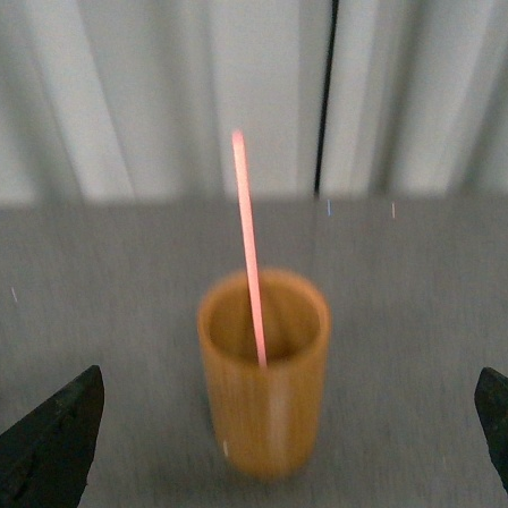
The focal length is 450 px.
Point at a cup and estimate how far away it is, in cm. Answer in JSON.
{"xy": [264, 408], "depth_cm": 26.4}
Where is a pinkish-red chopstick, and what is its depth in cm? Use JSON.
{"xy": [242, 167], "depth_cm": 27.2}
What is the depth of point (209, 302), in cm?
28.3
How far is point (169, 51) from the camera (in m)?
0.501
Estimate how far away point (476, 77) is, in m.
0.506
